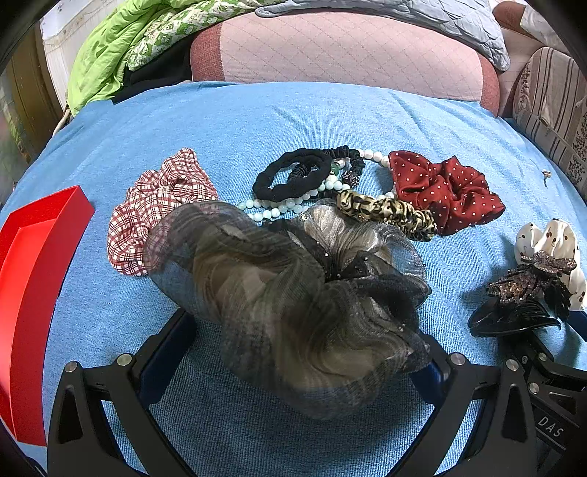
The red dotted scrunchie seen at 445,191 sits 112 millimetres from the camera.
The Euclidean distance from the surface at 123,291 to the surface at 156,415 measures 80 millimetres.
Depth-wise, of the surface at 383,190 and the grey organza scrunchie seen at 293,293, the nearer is the grey organza scrunchie seen at 293,293.
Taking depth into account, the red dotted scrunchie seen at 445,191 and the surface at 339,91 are 283 millimetres apart.
